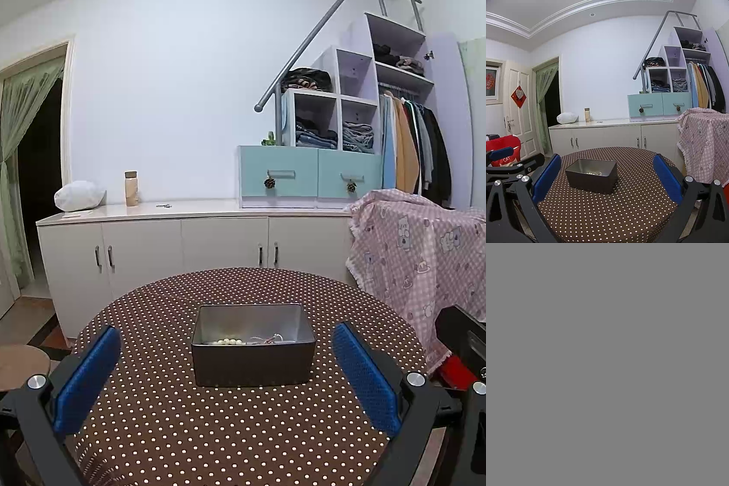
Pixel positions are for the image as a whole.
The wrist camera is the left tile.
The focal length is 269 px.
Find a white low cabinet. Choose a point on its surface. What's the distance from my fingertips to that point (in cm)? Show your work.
Where the fingertips would meet: at (226, 320), depth ≈ 13.1 cm
White low cabinet: at (190, 242), depth ≈ 114.5 cm
Forward = object depth - fingertip depth = 114.5 - 13.1 = 101.4 cm
Right of the fingertips ≈ -15.6 cm
Down from the fingertips ≈ -7.1 cm
Total distance = sqrt(forward^2 + right^2 + down^2) = sqrt(101.4^2 + (-15.6)^2 + (-7.1)^2) = 102.8 cm
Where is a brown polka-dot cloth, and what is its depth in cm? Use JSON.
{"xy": [225, 449], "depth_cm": 20.7}
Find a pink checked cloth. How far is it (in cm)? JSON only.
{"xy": [428, 251], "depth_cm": 70.5}
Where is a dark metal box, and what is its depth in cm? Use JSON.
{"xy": [253, 364], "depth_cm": 27.9}
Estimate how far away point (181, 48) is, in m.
1.261
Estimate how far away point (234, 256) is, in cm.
116.8
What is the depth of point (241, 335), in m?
0.371
